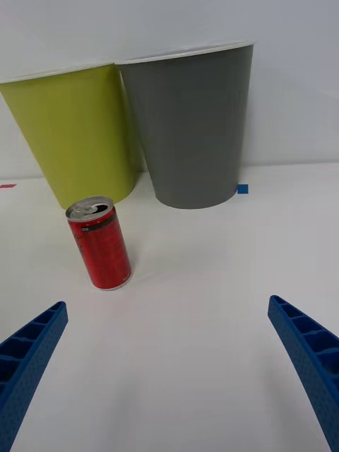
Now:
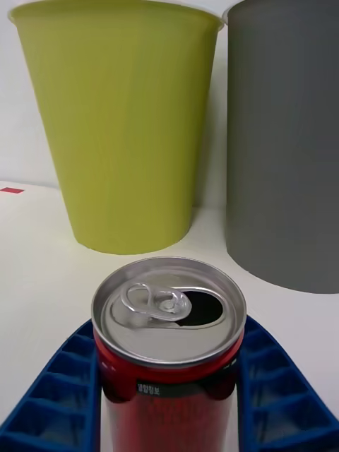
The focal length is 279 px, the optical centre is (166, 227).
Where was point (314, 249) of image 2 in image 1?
[189, 183]
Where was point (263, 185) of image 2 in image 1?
[155, 154]
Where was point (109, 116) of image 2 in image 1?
[63, 132]
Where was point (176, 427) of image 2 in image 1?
[105, 244]
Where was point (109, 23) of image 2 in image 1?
[52, 86]
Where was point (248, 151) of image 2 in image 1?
[144, 136]
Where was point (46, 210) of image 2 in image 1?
[37, 194]
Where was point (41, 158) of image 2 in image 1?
[22, 157]
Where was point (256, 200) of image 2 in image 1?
[155, 162]
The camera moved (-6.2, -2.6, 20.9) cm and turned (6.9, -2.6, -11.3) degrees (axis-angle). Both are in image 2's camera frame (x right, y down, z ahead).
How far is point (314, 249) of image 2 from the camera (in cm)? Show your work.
In image 1: (189, 183)
Lens distortion: small
Without the rotation = (189, 183) rotated by (-6.9, 2.6, 11.3) degrees = (206, 223)
Parallax in x = 206 − 314 = -108 px
Pixels from centre = 206 − 166 = 40 px
Depth = (focal length × move right − pixels from centre × move ahead) / parallax = (279 × (-6.2) − 40 × 20.9) / (-108) = (-1729.8 − 836) / (-108) = -2565.8 / (-108) = 23.8 cm
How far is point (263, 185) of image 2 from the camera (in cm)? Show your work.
In image 1: (155, 154)
Lens distortion: small
Without the rotation = (155, 154) rotated by (-6.9, 2.6, 11.3) degrees = (179, 189)
Parallax in x = 179 − 263 = -84 px
Pixels from centre = 179 − 166 = 13 px
Depth = (focal length × move right − pixels from centre × move ahead) / parallax = (279 × (-6.2) − 13 × 20.9) / (-84) = (-1729.8 − 271.7) / (-84) = -2001.5 / (-84) = 23.8 cm
